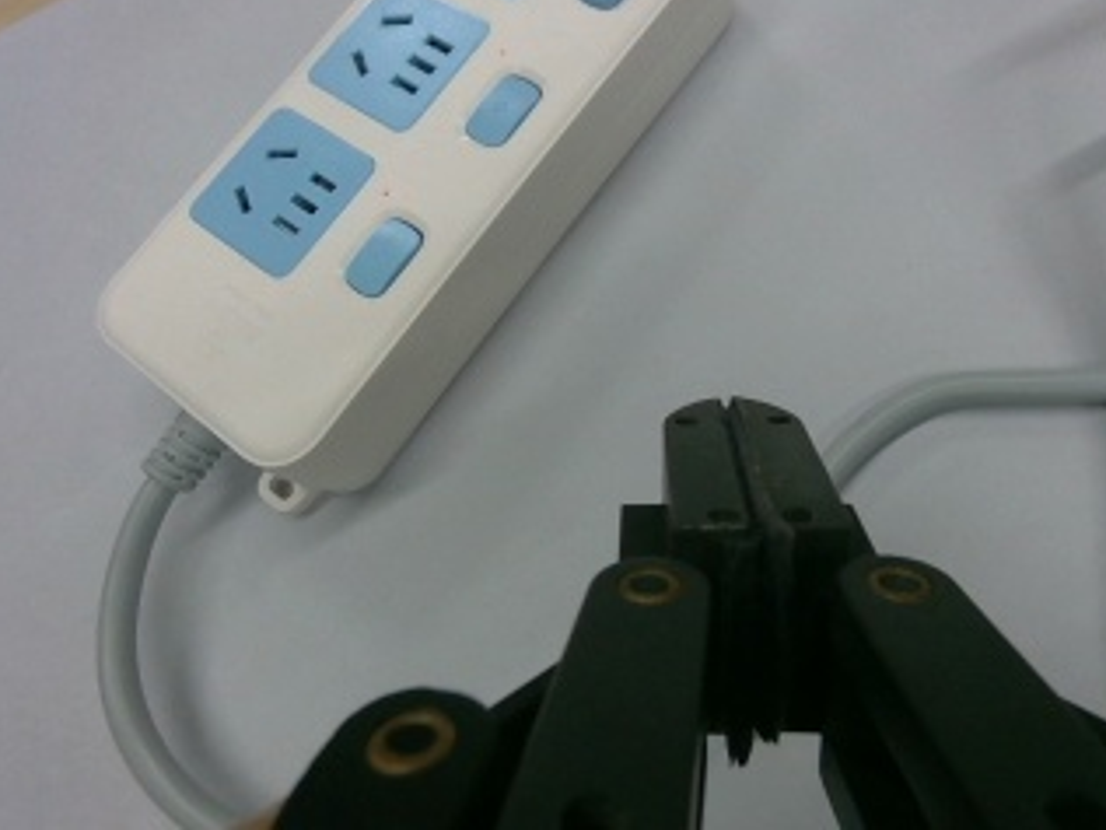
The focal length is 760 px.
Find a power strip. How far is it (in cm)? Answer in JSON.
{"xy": [414, 201], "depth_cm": 16.3}
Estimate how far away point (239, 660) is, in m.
0.170
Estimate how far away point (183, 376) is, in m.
0.159
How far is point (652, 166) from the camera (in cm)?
19.2
